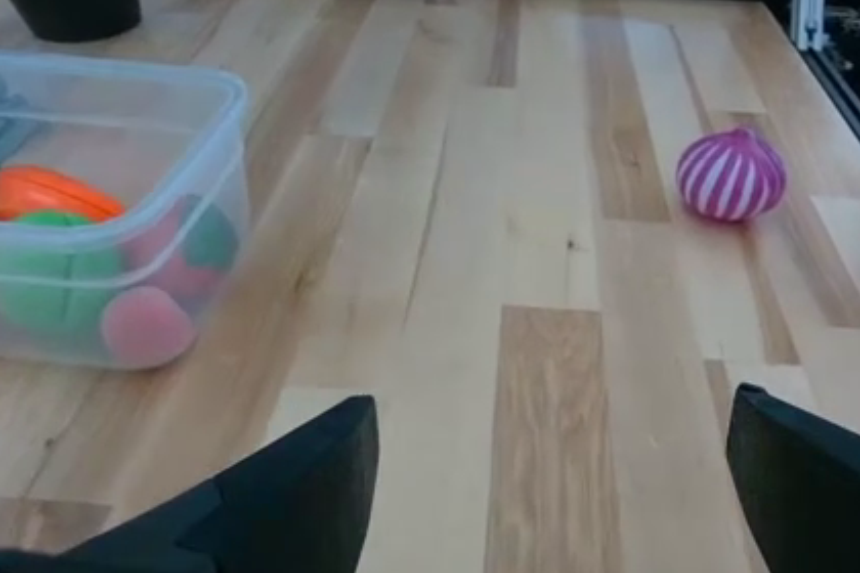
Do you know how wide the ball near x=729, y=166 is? About 5.4 centimetres, judging by the image.
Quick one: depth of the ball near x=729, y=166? Close to 34.4 centimetres.
